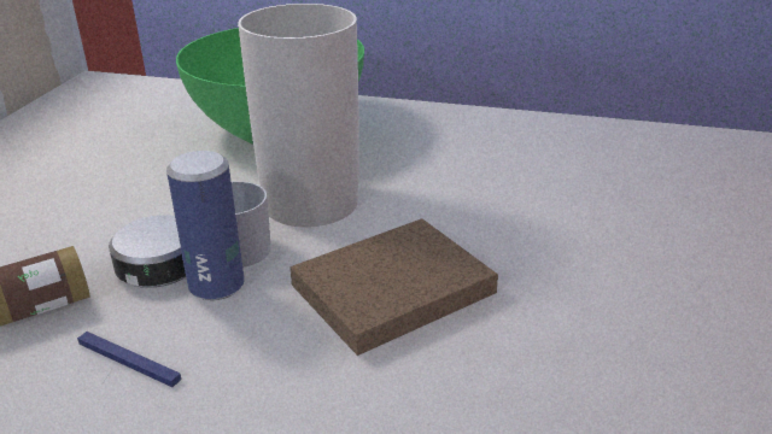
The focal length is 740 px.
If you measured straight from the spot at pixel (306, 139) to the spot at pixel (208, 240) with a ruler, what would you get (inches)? 6.1 inches.
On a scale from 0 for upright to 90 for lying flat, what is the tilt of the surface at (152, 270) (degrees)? 0°.
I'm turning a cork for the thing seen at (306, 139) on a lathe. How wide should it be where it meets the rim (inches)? 4.4 inches.
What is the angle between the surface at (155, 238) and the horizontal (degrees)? 0°.
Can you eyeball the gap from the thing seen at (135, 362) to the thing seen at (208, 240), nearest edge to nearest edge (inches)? 3.4 inches.
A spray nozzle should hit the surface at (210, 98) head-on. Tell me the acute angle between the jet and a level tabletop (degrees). 14°.
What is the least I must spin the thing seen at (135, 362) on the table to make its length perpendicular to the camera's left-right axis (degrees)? 60°.
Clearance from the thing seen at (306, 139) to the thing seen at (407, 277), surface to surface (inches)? 3.0 inches.
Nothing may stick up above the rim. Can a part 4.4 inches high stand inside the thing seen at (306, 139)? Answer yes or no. Yes.
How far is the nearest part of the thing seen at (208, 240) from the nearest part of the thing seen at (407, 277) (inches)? 1.8 inches.
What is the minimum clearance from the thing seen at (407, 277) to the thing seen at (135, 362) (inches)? 5.2 inches.
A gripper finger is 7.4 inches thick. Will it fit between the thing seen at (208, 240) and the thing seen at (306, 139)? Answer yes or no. No.
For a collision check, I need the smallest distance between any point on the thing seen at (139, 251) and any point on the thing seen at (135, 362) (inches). 2.9 inches.
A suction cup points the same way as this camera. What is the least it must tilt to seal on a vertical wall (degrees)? 32°.
